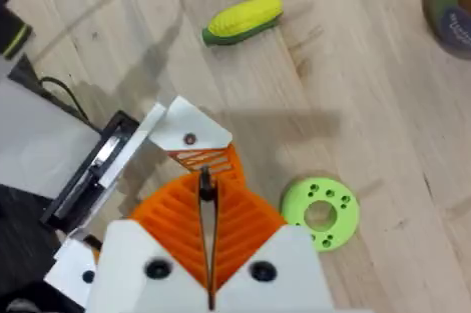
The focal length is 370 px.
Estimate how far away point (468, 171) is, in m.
0.424
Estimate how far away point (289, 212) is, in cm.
43.1
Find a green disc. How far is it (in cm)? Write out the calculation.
Location: (312, 190)
Opposite edges: (295, 183), (350, 237)
Size in pixels = sqrt((350 - 295)^2 + (237 - 183)^2) = 77 px
Actual size: about 9.0 cm
Depth = focal length * actual size / size in pixels = 370 * 9.0 / 77 = 43.2 cm
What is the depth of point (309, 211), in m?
0.446
